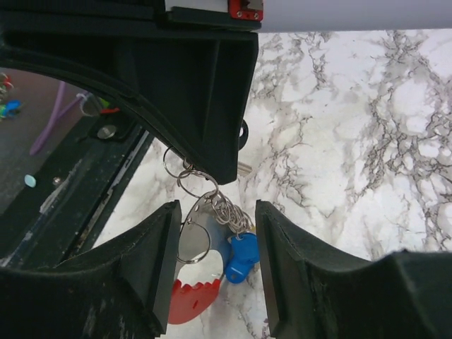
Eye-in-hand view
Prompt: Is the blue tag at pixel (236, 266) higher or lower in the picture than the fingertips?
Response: Lower.

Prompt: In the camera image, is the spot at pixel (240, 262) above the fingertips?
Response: No.

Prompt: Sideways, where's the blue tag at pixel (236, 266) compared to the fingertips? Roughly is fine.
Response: 13 mm to the right.

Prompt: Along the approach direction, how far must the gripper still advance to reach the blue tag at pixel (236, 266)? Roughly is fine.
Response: 15 mm.

